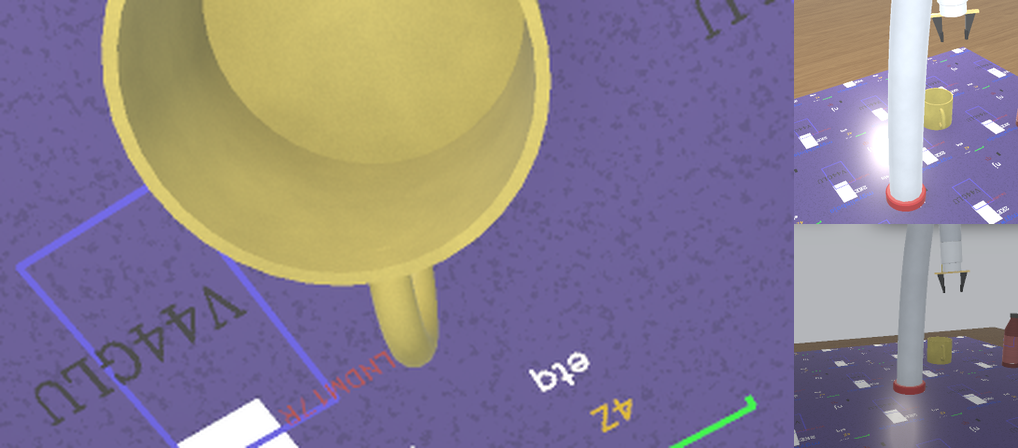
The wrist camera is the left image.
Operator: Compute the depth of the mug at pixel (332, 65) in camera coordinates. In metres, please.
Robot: 0.329 m.
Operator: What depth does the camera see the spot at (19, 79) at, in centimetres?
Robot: 34.1 cm.
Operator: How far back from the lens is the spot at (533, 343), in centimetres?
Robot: 35.8 cm.
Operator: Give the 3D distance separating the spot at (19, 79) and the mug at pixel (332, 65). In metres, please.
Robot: 0.085 m.
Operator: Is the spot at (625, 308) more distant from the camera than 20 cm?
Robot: Yes.
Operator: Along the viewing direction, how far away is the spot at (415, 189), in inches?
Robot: 12.2 in.
